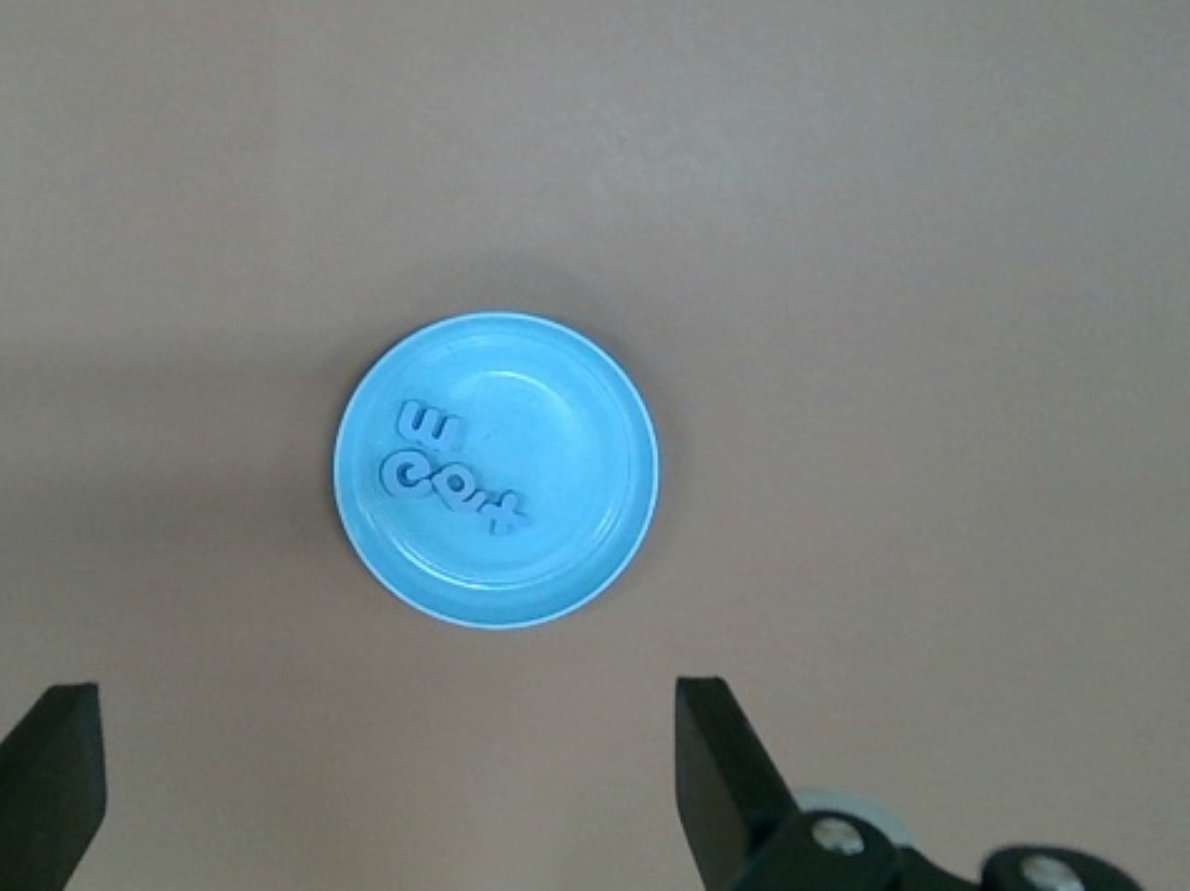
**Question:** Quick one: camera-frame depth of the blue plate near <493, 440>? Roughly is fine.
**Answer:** Depth: 61 cm.

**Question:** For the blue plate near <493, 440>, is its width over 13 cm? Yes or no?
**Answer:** Yes.

